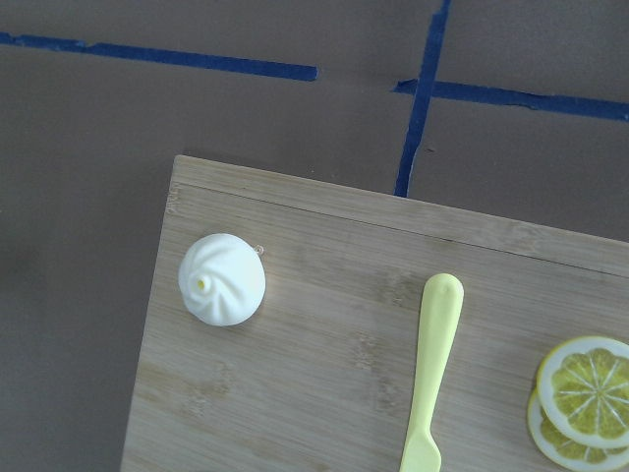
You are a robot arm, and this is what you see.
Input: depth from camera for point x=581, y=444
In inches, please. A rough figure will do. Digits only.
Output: 10
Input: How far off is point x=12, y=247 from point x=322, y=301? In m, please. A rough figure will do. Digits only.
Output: 0.28
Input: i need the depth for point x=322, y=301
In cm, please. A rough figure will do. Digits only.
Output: 29
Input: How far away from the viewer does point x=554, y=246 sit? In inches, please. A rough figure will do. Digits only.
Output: 10
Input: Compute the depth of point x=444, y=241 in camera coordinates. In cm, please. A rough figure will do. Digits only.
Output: 27
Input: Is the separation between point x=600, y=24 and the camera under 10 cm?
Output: No.
